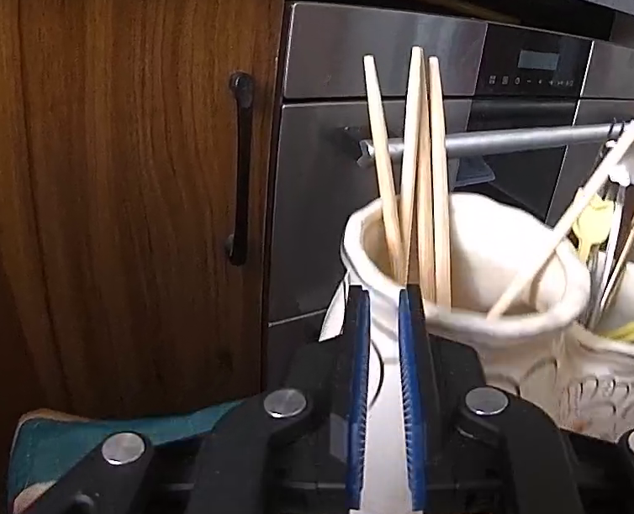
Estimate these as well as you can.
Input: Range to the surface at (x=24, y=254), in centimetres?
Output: ~33.2 centimetres.
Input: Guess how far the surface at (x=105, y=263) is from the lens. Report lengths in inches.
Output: ~14.5 inches.
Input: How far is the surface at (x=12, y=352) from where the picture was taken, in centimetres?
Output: ~36.4 centimetres.
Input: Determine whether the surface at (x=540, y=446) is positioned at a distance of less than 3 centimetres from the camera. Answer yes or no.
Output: No.
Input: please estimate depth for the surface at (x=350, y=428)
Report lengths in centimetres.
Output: ~7.9 centimetres.
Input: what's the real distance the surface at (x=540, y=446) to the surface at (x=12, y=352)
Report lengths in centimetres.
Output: ~41.1 centimetres.
